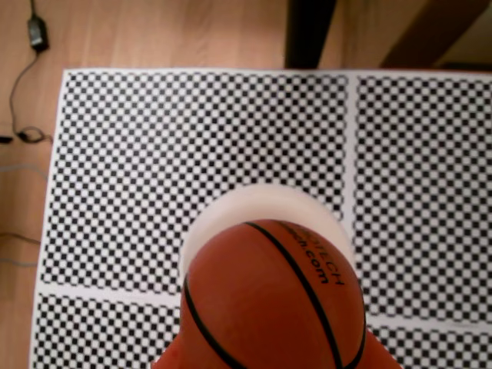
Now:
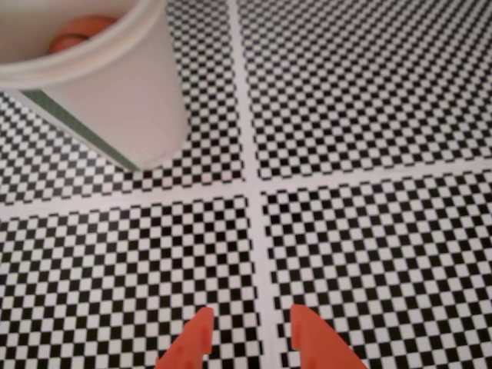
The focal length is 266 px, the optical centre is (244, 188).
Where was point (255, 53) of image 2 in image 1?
[365, 181]
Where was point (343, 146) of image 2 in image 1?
[426, 298]
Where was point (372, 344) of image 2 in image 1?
out of view
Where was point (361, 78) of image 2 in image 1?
[459, 230]
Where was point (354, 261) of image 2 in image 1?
out of view
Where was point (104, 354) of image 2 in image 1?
out of view
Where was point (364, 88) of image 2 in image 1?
[459, 242]
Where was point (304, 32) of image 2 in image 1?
[416, 163]
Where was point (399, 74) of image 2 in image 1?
out of view
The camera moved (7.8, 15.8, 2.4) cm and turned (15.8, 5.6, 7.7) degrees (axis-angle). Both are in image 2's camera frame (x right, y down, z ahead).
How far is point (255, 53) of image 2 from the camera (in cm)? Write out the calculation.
In image 1: (365, 181)
Lens distortion: small
Corrected for the turn = (365, 181) rotated by (-15.8, -5.6, -7.7) degrees = (340, 240)
Parallax in y = 240 − 53 = 187 px
Pixels from centre = 240 − 188 = 52 px
Depth = (focal length × move down − pixels from centre × move ahead) / parallax = (266 × 15.8 − 52 × 2.4) / 187 = (4202.8 − 124.8) / 187 = 4078 / 187 = 21.8 cm
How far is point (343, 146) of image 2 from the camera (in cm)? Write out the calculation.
In image 1: (426, 298)
Lens distortion: small
Corrected for the turn = (426, 298) rotated by (-15.8, -5.6, -7.7) degrees = (433, 358)
Parallax in y = 358 − 146 = 212 px
Pixels from centre = 358 − 188 = 170 px
Depth = (focal length × move down − pixels from centre × move ahead) / parallax = (266 × 15.8 − 170 × 2.4) / 212 = (4202.8 − 408) / 212 = 3794.8 / 212 = 17.9 cm
